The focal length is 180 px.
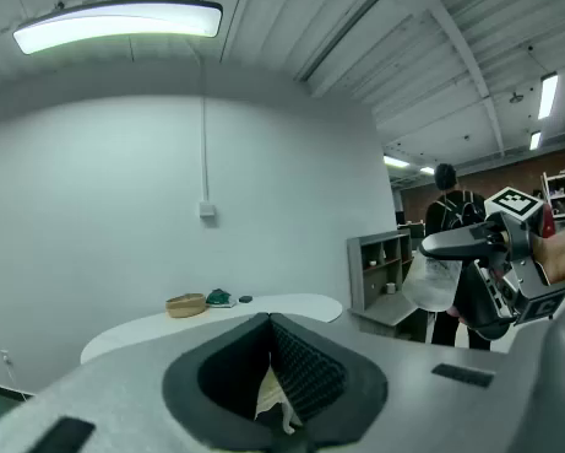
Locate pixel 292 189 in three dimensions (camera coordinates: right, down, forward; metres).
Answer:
(0.075, -0.276, 1.369)

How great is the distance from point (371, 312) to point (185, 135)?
192.5 centimetres

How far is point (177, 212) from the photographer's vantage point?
1002mm

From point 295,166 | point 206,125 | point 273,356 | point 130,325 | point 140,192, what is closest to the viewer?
point 273,356

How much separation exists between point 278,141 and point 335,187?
0.613 meters

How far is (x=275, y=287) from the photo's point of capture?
122.7cm

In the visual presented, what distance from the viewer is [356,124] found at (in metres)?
1.839

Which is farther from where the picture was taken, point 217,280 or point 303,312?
point 217,280

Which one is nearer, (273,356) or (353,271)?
(273,356)

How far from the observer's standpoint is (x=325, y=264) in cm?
143.0

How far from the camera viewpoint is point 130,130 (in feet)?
2.937

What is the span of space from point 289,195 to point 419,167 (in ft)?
13.670

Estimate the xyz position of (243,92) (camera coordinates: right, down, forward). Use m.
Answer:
(-0.304, -1.087, 1.280)

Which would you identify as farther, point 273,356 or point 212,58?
point 212,58

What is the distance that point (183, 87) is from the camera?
1067 millimetres

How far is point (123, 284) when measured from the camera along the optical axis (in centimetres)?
81.7

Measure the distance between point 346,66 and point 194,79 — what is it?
1.256m

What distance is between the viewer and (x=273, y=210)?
50.58 inches

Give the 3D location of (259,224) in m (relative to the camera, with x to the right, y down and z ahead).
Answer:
(-0.156, -0.016, 1.227)

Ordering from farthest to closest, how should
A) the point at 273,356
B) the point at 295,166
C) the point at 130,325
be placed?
the point at 295,166 → the point at 130,325 → the point at 273,356

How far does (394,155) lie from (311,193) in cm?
313.4

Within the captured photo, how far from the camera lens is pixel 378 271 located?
164.6 cm

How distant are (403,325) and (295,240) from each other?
1.043m
